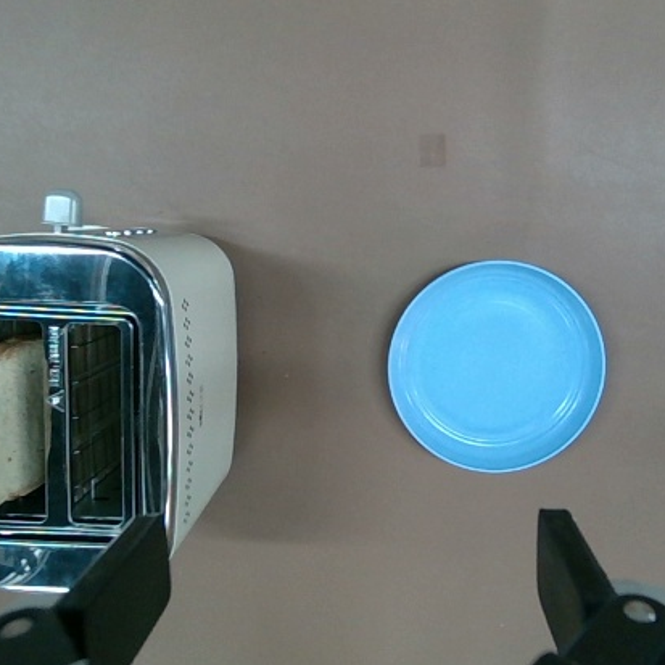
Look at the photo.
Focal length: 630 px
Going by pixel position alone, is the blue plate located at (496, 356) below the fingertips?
No
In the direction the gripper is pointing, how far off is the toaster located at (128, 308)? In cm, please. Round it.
24 cm
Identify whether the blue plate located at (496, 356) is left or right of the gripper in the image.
Right
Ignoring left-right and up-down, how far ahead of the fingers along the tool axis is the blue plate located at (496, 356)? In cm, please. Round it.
42 cm
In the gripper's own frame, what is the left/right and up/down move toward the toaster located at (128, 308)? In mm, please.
163 mm left, then 30 mm up
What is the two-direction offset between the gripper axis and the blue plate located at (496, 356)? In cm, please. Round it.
10 cm right, then 4 cm down
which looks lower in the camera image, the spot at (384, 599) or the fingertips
The spot at (384, 599)
